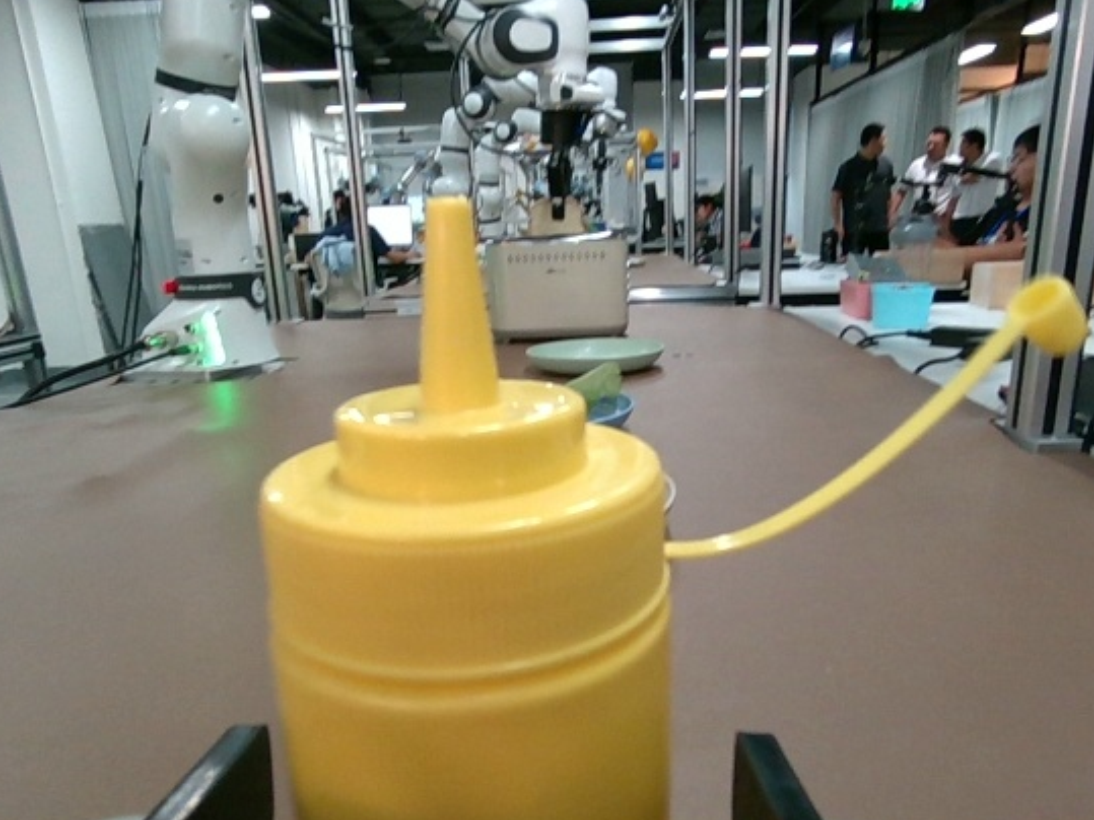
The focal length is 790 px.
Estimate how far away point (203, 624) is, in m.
0.418
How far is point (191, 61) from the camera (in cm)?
107.5
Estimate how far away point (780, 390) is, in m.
0.935
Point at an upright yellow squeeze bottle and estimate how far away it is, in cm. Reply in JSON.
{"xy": [463, 640], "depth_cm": 9.6}
